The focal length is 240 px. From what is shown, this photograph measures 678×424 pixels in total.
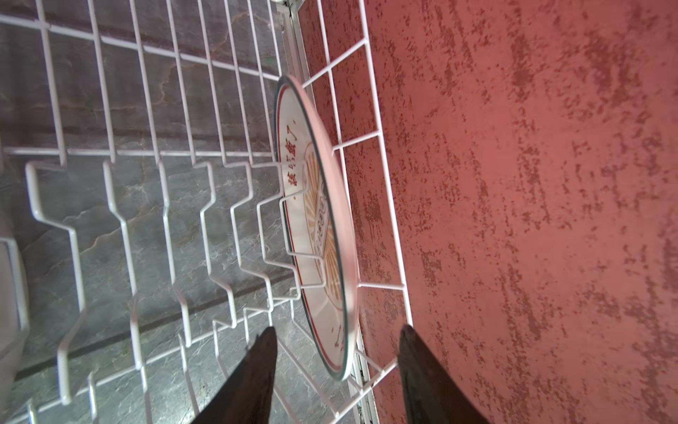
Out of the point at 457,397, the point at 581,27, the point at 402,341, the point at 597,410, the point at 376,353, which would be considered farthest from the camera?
the point at 376,353

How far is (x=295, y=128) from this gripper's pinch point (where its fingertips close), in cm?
15.6

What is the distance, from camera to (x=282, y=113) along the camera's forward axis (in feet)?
0.665

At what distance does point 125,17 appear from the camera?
199 mm

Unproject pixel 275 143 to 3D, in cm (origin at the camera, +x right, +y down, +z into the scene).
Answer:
(-6.4, -6.2, 25.4)

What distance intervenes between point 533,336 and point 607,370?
46mm

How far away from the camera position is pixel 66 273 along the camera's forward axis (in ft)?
0.546

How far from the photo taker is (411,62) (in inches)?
10.40

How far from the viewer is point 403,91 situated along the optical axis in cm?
27.7

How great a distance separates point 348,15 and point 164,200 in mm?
308

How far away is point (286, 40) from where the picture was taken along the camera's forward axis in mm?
316

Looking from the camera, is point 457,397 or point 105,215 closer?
point 457,397

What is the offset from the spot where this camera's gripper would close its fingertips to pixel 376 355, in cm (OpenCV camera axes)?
(6.9, 17.7, 29.2)

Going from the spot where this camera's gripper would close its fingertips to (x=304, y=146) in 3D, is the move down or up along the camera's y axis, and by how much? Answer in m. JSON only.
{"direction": "up", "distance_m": 0.097}

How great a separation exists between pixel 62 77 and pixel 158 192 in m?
0.096

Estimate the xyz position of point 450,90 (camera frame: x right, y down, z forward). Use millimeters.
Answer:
(116, -108, 239)

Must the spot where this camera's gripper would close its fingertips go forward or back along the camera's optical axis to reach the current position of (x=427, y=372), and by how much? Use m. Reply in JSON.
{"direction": "back", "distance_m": 0.025}

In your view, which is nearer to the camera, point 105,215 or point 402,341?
point 402,341

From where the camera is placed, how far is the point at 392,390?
0.362m

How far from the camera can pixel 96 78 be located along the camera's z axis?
187 mm

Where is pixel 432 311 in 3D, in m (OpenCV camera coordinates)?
(0.121, 0.123, 0.296)

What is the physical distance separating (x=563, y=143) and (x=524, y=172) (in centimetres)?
3.0

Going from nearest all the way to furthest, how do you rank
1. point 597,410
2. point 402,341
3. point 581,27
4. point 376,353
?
1. point 402,341
2. point 581,27
3. point 597,410
4. point 376,353

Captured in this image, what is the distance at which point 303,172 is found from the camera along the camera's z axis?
0.216m

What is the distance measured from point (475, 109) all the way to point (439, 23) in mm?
90

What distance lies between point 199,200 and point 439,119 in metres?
0.254
